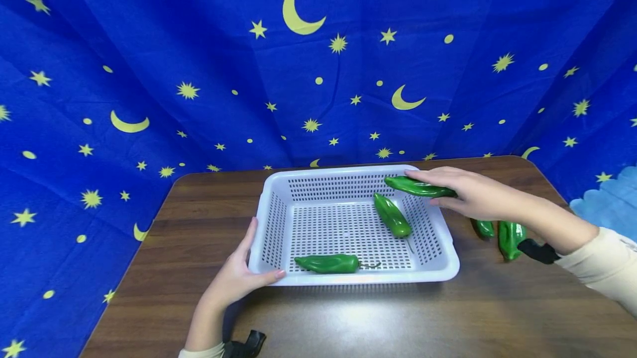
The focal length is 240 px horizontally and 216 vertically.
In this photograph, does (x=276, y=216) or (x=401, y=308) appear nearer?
(x=401, y=308)

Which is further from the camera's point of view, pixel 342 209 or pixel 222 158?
pixel 222 158

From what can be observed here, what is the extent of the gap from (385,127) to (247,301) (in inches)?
20.63

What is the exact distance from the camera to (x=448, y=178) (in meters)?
0.353

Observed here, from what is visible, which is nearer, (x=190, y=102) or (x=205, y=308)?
(x=205, y=308)

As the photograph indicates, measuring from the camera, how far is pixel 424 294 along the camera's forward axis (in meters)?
0.440

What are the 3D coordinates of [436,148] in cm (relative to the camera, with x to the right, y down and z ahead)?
(30.7, -9.1, 62.3)

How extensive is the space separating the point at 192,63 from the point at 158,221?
1.437 ft

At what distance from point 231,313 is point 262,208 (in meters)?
0.224

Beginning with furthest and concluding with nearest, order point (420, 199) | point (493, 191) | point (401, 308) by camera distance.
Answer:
point (420, 199) → point (401, 308) → point (493, 191)

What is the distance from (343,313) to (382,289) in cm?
9.1

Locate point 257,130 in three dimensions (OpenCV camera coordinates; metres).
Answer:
(-0.153, -0.131, 0.569)

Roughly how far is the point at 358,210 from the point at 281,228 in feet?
0.619

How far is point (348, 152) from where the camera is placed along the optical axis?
0.646 metres

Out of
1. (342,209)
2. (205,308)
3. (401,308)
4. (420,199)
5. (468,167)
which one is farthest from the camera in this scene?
(468,167)

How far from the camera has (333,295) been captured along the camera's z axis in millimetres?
457

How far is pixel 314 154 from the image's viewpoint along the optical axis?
2.102ft

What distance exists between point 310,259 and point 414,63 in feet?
1.541

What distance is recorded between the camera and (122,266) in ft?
1.701

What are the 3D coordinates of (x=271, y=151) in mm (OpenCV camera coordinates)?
(-132, -82, 634)

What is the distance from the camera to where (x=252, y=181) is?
2.246ft

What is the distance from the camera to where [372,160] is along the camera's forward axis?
26.62 inches

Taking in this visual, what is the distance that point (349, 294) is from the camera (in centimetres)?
45.8
